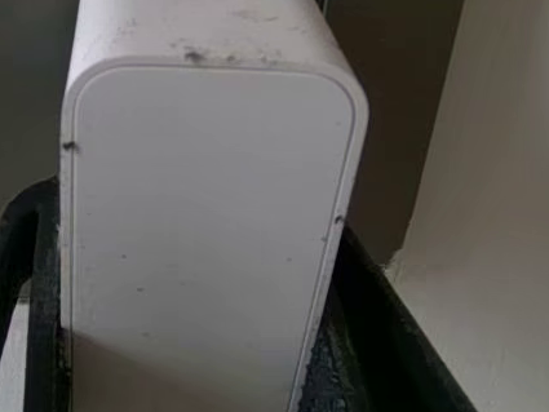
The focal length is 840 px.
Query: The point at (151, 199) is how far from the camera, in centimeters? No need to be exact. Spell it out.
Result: nine centimetres
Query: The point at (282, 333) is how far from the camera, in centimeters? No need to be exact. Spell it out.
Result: ten centimetres
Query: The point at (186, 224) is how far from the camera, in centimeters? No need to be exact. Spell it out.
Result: nine centimetres
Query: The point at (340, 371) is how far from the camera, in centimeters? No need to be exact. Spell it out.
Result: nine centimetres
